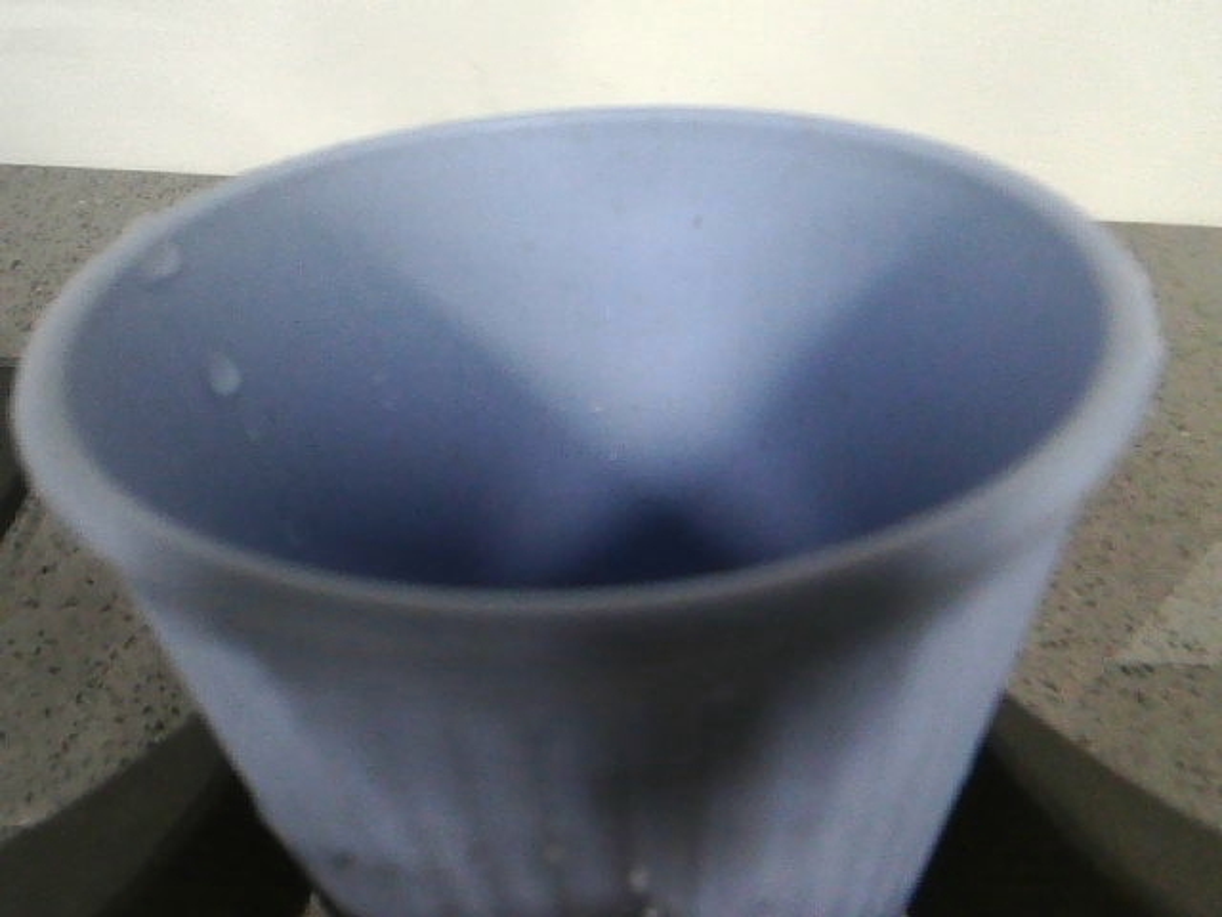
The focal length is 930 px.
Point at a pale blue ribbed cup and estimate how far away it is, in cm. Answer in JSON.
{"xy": [583, 488], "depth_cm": 12.9}
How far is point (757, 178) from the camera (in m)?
0.11
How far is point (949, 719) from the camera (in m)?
0.07
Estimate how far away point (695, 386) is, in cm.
12.0
